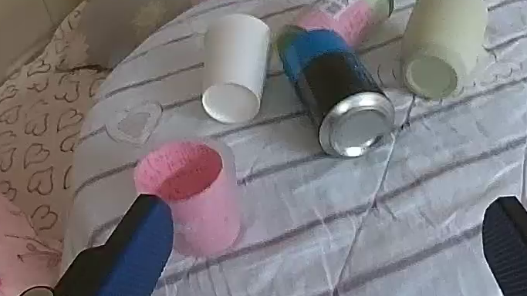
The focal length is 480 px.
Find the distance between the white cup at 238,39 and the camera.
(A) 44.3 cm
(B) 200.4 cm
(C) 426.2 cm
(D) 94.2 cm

(A)

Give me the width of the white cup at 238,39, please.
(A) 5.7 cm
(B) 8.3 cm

(A)

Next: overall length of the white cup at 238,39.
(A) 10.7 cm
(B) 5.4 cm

(A)

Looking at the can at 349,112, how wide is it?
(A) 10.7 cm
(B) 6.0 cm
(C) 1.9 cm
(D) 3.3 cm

(B)

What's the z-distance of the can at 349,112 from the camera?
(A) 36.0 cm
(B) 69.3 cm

(A)

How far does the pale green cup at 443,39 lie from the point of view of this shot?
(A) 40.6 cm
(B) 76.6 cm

(A)

